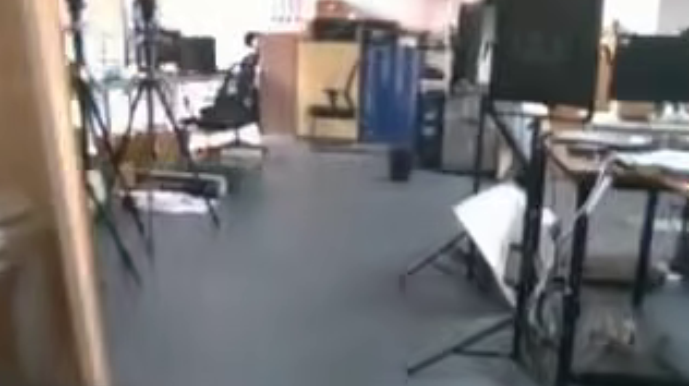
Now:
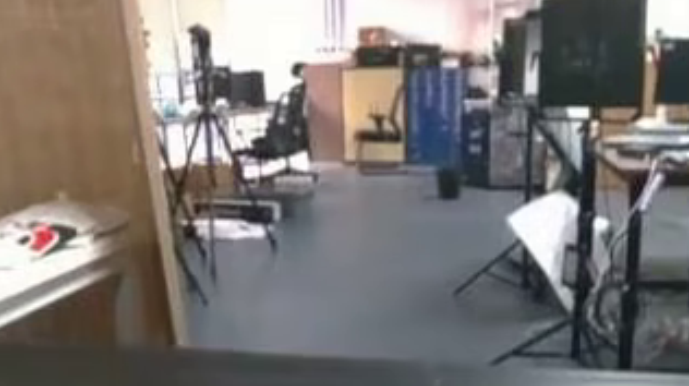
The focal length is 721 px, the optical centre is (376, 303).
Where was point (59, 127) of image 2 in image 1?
out of view
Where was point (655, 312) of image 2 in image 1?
[597, 312]
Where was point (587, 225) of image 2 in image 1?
[534, 223]
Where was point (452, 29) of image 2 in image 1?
[412, 6]
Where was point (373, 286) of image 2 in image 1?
[316, 271]
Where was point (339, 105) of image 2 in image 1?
[292, 78]
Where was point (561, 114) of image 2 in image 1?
[512, 109]
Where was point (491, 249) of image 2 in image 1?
[438, 238]
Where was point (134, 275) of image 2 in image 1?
[37, 266]
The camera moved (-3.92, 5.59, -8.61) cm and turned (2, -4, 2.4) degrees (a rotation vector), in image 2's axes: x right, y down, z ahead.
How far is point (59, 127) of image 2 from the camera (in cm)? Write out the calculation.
Match in image 1: out of view, so can't triangulate
Depth ≈ 149.2 cm
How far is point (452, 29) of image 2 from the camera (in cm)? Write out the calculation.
Match in image 1: (412, 6)
Lens distortion: small
Corrected for the turn = (412, 6) rotated by (-2, 4, -2.4) degrees = (450, 31)
Disparity in x = 450 - 452 = -2 px, too small to triangulate
Depth ≈ 669.1 cm
